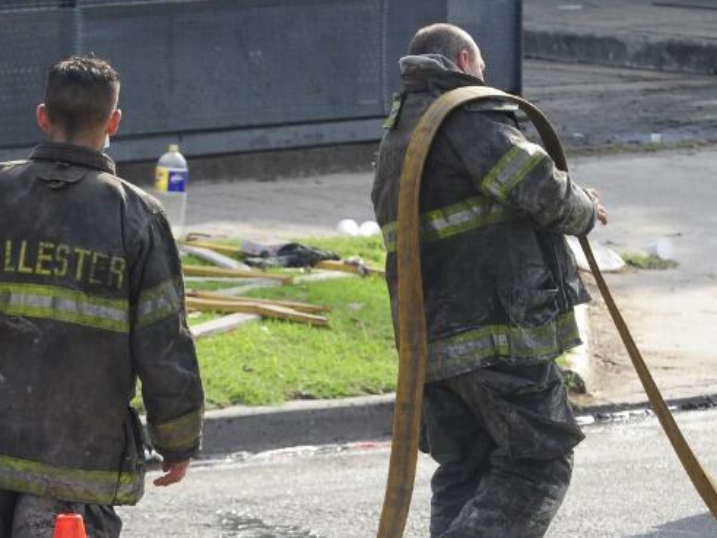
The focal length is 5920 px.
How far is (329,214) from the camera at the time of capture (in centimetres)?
3112

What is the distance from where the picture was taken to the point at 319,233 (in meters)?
29.8

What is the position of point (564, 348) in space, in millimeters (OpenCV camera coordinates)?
(552, 213, 15876)

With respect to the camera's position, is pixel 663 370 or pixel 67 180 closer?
pixel 67 180

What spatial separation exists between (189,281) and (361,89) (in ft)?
28.4

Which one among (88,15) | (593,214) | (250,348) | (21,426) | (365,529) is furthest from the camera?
(88,15)

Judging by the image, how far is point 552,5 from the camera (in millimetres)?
49731

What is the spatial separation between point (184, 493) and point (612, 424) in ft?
10.6

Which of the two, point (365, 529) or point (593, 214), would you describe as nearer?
point (593, 214)

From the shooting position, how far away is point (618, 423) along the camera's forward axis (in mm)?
23422

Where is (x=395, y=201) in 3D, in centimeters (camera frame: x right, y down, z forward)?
(10, -18, 1588)

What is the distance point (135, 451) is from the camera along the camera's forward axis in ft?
44.9

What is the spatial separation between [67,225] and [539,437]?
2.62m

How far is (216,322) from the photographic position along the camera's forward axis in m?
24.5

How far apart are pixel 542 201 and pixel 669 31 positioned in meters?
30.8

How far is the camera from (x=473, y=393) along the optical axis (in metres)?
15.7

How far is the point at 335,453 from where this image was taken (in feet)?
73.4

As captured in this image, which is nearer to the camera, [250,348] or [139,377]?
[139,377]

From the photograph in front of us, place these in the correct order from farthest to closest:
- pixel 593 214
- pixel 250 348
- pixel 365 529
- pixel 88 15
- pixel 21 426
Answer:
1. pixel 88 15
2. pixel 250 348
3. pixel 365 529
4. pixel 593 214
5. pixel 21 426

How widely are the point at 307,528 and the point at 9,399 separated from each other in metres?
5.98

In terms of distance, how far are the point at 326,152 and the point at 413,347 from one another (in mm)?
19187

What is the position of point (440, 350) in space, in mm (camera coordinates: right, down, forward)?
(216, 214, 15622)

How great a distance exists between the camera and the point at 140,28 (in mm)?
32750
